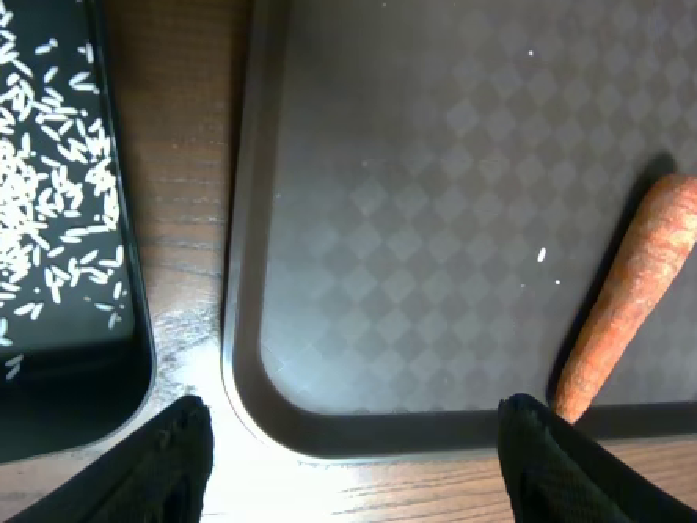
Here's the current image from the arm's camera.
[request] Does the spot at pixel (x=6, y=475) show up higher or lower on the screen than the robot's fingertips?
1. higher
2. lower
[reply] 2
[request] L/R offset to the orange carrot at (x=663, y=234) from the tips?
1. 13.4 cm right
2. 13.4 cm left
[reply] 1
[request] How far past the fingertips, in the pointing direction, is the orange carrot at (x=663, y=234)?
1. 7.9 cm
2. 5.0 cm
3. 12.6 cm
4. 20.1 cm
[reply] 3
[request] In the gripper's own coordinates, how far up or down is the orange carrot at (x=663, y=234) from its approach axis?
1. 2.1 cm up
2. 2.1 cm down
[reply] 2
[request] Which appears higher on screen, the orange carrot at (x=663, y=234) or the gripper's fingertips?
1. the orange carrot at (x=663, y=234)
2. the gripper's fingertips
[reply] 1
